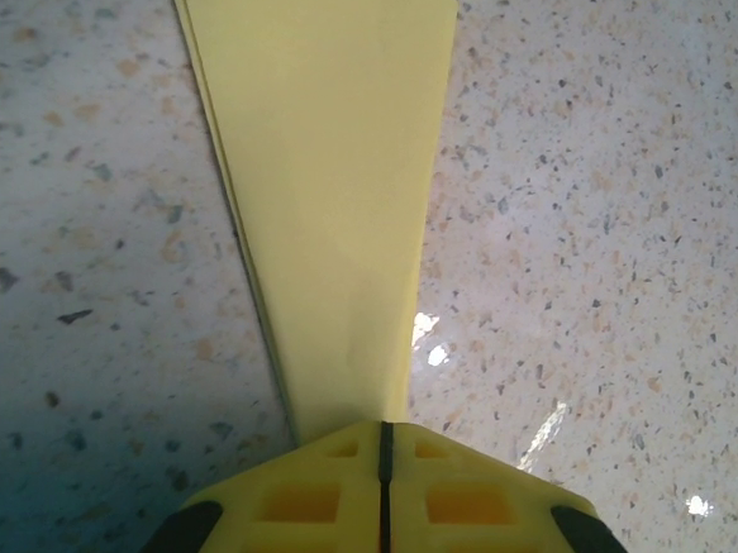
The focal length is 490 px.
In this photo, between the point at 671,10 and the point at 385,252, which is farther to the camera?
the point at 671,10

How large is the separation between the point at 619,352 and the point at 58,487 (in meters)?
0.129

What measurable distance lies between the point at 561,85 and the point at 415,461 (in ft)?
0.322

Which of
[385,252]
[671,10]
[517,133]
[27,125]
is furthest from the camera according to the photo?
[671,10]

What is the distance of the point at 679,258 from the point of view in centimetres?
14.6

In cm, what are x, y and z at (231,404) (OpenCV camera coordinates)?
(-2.3, 2.2, 8.4)

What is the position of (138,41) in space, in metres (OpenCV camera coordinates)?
(-0.036, -0.037, 0.076)

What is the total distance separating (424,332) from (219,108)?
0.057 meters

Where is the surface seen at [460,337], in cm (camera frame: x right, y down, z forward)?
(2.0, 1.3, 10.6)

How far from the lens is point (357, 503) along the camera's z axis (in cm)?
6.4

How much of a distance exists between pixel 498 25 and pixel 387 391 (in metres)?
0.085

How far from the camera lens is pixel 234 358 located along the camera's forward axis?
0.275 feet

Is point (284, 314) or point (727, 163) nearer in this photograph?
point (284, 314)

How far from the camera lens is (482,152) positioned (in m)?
0.109

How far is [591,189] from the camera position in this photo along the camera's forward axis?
127 mm

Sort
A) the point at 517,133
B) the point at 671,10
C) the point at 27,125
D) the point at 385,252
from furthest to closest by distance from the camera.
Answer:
the point at 671,10
the point at 517,133
the point at 385,252
the point at 27,125

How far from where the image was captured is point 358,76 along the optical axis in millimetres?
90

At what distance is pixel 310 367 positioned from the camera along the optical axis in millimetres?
88

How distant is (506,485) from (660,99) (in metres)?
0.128

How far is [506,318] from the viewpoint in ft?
0.370

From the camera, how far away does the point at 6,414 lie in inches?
2.72

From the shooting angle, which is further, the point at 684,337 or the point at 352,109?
the point at 684,337

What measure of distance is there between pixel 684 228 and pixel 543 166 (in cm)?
6.2
